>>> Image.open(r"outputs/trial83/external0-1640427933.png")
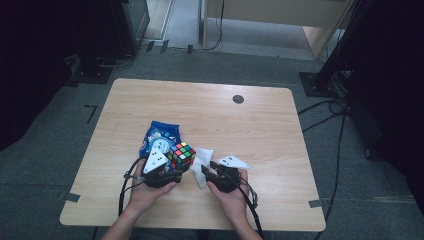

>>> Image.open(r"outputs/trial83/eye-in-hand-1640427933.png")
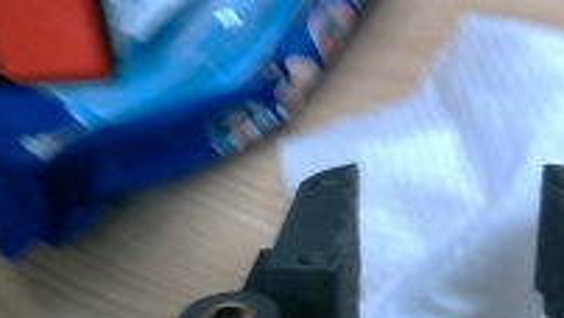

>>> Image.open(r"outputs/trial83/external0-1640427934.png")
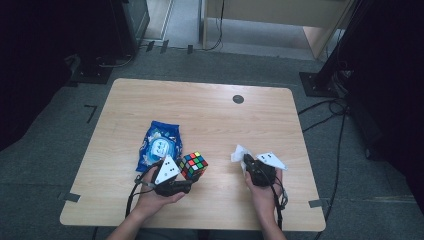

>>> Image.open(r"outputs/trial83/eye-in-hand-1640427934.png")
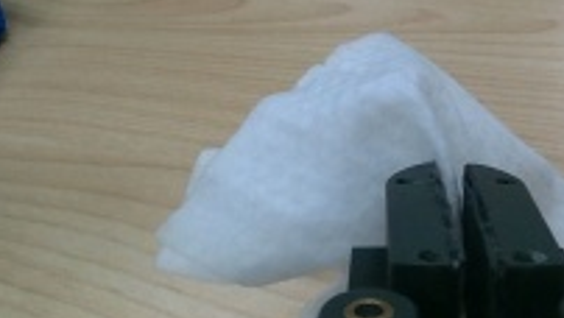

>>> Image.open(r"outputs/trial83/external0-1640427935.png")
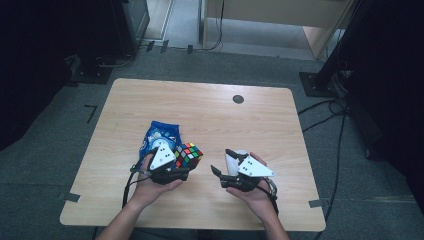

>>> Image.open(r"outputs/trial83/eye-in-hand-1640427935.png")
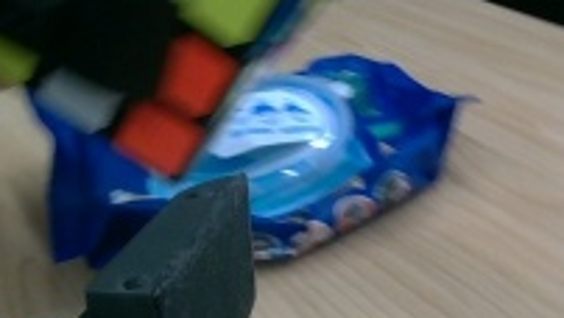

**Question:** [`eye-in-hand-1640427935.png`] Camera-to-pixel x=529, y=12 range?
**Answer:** Roughly 141.1 cm.

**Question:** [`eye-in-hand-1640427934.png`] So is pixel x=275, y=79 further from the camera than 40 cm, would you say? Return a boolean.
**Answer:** false

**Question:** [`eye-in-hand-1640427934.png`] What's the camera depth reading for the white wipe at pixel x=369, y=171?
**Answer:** Close to 10.6 cm.

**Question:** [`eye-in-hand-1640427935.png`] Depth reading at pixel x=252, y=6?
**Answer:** 11.9 cm.

